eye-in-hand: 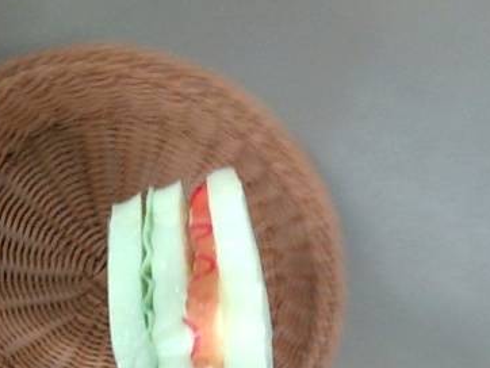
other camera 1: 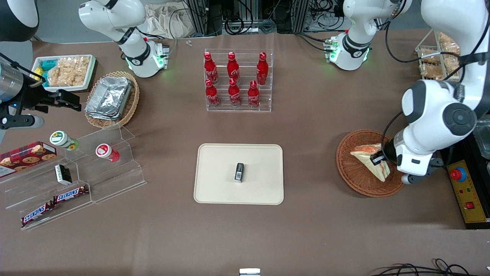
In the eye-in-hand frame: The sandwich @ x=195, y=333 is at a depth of 14cm.
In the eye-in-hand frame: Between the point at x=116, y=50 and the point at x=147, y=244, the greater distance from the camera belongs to the point at x=116, y=50.
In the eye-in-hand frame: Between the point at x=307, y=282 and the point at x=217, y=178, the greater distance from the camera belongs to the point at x=307, y=282.
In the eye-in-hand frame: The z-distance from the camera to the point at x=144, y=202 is 16cm.
